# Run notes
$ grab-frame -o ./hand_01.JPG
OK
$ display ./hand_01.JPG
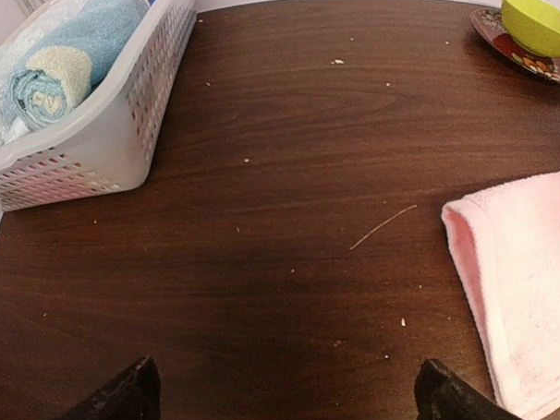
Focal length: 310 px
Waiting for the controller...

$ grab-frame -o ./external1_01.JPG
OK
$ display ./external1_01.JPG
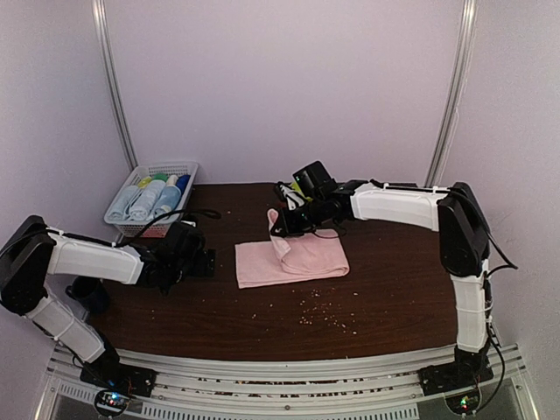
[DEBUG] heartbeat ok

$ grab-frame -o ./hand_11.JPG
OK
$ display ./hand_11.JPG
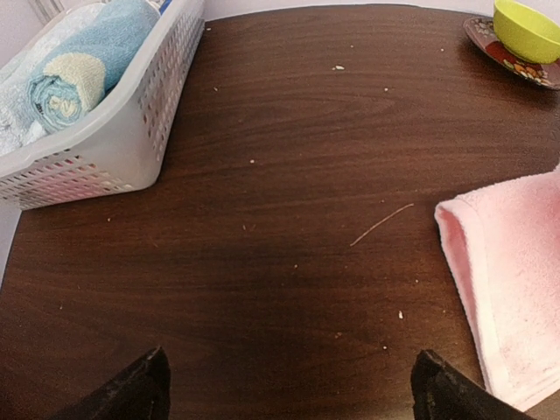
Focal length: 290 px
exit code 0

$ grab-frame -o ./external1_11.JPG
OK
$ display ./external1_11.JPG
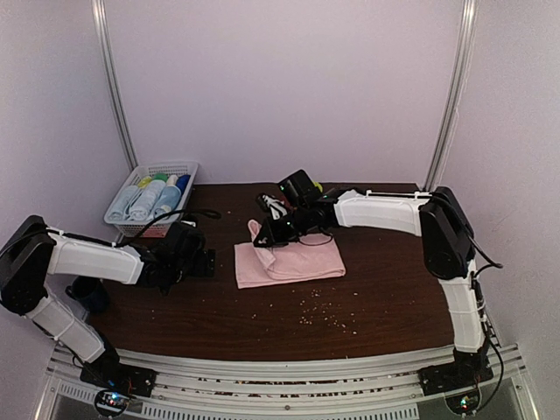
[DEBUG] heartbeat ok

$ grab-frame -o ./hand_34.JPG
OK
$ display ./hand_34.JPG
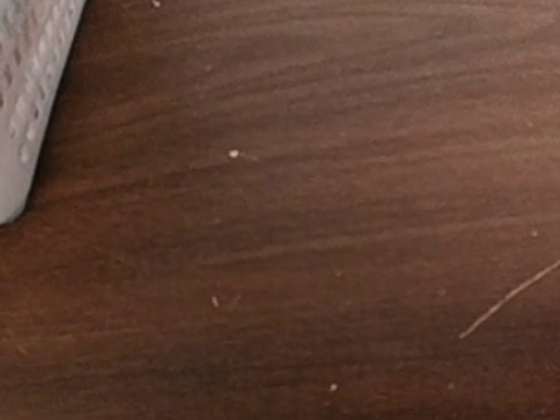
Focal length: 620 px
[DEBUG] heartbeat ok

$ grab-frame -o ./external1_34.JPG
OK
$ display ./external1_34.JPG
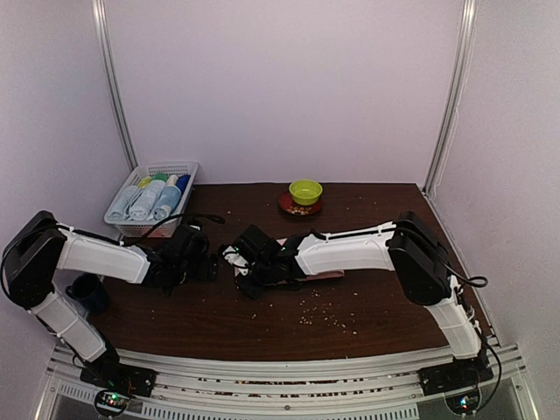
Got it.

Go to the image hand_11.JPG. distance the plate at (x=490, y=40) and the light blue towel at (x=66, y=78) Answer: 44.8 cm
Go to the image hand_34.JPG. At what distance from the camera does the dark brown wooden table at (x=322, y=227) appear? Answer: 18.9 cm
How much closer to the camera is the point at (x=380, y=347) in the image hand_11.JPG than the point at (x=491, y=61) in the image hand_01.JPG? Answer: 10.8 cm
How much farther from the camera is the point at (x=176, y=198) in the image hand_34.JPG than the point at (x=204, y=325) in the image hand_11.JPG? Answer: 3.6 cm
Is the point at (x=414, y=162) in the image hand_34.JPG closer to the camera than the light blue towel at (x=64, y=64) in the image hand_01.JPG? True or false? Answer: false
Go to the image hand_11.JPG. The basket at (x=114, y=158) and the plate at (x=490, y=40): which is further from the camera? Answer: the plate
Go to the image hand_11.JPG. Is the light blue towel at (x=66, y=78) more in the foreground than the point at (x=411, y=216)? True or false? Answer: true
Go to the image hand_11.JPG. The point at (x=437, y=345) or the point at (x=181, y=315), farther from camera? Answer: the point at (x=181, y=315)
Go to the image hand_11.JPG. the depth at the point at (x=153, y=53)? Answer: 14.1 cm
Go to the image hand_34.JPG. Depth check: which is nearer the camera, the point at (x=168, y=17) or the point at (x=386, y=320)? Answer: the point at (x=386, y=320)
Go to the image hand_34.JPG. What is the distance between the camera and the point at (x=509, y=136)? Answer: 19.5 cm
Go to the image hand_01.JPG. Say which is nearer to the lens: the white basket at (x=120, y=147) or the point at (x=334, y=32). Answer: the white basket at (x=120, y=147)
